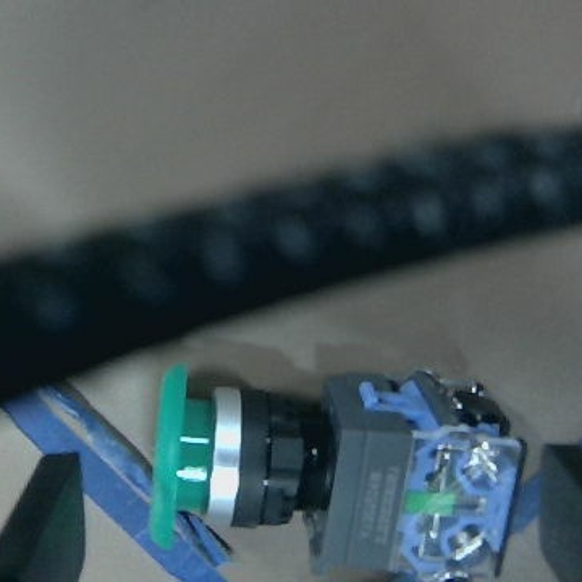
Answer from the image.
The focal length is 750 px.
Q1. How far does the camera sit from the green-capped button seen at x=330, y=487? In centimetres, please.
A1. About 16.3cm

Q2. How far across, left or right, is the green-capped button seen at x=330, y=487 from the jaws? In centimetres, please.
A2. 0.6cm to the right

